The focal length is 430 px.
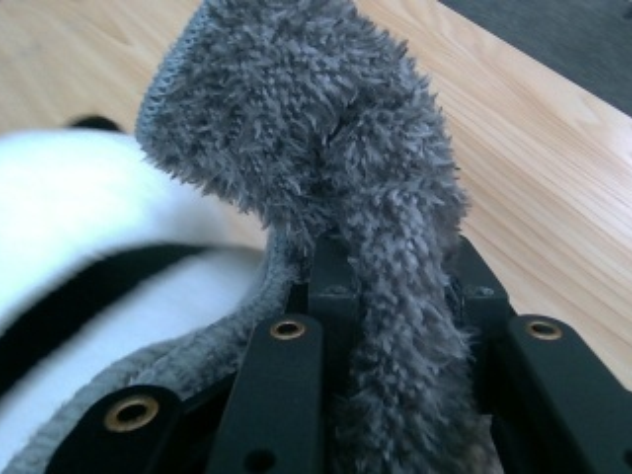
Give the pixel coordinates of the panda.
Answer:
(56, 257)

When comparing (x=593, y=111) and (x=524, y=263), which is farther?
(x=593, y=111)

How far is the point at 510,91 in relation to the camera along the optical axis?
28.5 centimetres

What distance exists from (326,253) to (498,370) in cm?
3.9

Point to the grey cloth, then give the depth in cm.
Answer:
(372, 257), 7.9 cm

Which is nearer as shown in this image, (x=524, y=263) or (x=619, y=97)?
(x=524, y=263)

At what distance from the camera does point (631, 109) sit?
1004 mm

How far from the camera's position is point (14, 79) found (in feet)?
1.111

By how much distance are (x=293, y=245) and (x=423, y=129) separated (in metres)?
0.038

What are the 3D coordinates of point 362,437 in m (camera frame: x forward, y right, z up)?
(0.072, 0.008, -0.034)

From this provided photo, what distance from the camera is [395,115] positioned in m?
0.084

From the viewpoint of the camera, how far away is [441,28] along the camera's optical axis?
31.6 cm

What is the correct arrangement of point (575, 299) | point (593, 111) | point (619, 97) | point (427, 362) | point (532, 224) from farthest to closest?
1. point (619, 97)
2. point (593, 111)
3. point (532, 224)
4. point (575, 299)
5. point (427, 362)

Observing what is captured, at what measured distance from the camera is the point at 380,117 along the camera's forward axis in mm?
85

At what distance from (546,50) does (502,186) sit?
3.607 feet

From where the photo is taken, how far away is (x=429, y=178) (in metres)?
0.082

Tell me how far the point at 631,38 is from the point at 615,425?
145.1cm

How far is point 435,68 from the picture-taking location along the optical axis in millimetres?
301

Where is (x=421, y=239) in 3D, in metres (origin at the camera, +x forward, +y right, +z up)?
(0.077, 0.019, -0.001)
